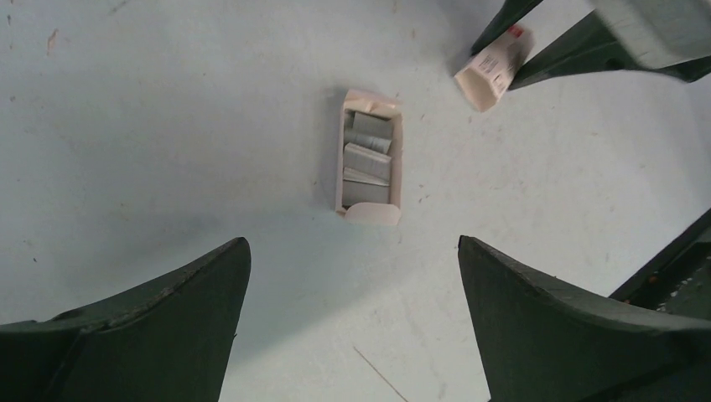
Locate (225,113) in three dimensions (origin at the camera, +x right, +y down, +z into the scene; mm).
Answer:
(-61, -41, 167)

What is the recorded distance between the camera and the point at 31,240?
0.134 metres

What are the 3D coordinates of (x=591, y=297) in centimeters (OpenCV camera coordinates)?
(5.5, 2.2, 8.4)

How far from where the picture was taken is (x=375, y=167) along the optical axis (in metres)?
0.188

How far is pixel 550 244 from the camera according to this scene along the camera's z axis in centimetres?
24.5

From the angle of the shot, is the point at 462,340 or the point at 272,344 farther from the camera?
the point at 462,340

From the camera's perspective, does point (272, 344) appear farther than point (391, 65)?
No

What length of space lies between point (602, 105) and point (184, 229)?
311 millimetres

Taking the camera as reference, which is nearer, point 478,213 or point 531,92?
point 478,213

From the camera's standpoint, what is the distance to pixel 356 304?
0.184 m

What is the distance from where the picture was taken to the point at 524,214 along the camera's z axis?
0.237 metres

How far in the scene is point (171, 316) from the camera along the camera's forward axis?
0.284 ft

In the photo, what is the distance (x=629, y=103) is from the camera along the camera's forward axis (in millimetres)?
298

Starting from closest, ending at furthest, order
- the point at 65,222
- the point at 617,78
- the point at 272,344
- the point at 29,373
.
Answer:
the point at 29,373
the point at 65,222
the point at 272,344
the point at 617,78

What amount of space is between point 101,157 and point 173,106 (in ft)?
0.117

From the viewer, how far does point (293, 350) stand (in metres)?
0.169

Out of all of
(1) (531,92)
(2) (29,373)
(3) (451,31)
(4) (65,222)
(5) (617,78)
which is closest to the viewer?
(2) (29,373)

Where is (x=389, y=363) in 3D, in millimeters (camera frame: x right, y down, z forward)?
(17, 85, 188)

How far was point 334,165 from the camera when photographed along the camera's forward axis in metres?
0.187

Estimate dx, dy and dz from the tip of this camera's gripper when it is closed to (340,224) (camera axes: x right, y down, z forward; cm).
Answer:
(-0.7, -0.7, 3.5)

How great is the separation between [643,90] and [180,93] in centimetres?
36.2

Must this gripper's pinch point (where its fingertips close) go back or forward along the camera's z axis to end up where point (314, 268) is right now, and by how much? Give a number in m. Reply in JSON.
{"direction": "forward", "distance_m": 0.027}

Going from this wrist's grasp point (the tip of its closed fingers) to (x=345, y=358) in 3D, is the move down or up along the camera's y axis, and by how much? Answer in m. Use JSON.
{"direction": "down", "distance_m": 0.060}

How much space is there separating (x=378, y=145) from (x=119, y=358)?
14.9cm

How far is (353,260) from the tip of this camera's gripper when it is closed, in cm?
3.8

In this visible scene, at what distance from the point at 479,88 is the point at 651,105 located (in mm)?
205

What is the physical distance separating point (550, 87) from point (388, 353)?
0.217m
